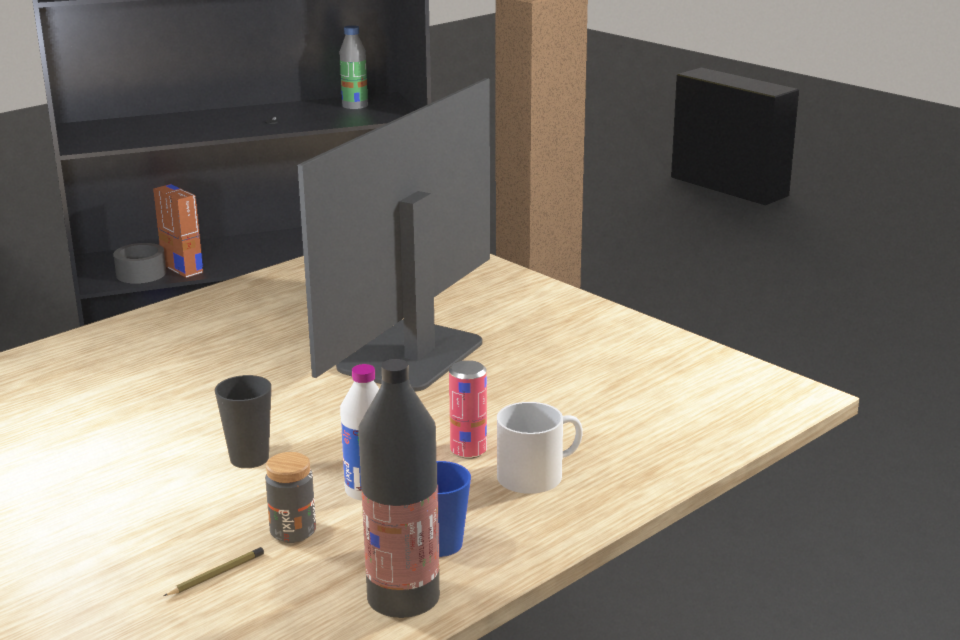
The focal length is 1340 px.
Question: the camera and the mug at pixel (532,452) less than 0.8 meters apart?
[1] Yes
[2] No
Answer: 2

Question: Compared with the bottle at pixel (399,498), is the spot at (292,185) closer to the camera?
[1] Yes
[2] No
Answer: 2

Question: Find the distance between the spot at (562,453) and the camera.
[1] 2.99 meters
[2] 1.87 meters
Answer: 2

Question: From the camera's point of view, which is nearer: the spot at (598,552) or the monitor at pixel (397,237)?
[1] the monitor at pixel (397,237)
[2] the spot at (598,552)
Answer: 2

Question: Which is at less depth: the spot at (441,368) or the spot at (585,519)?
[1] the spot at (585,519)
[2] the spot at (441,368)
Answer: 1

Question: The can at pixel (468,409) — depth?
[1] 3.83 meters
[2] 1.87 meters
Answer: 2

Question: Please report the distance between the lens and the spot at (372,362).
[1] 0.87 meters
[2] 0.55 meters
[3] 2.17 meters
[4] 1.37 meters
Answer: 3

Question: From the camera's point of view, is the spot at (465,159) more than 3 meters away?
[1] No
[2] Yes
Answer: 1

